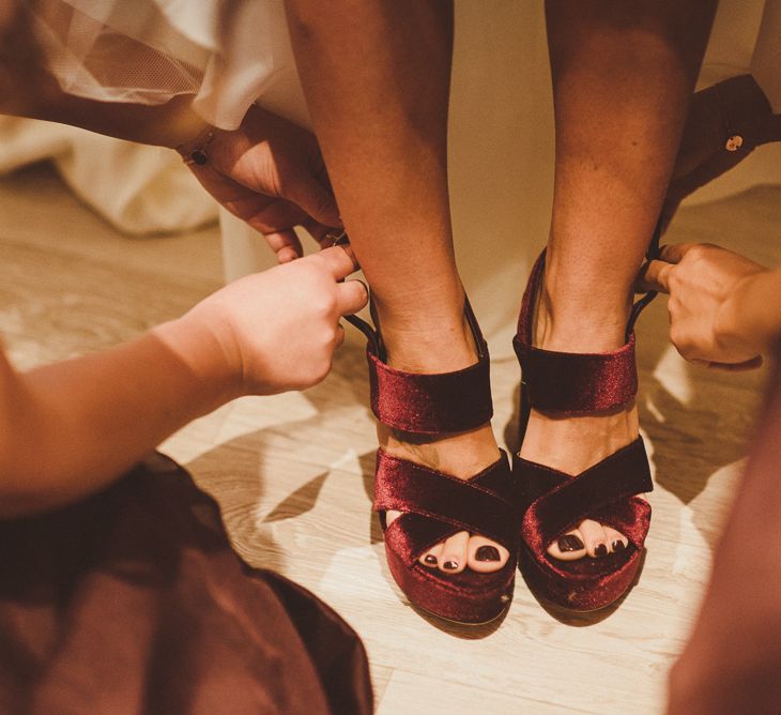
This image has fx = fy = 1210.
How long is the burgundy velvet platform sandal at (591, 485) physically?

24.0 cm

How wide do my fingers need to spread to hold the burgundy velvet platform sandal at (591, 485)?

8.8 cm

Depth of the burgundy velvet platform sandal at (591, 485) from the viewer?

81.7 cm

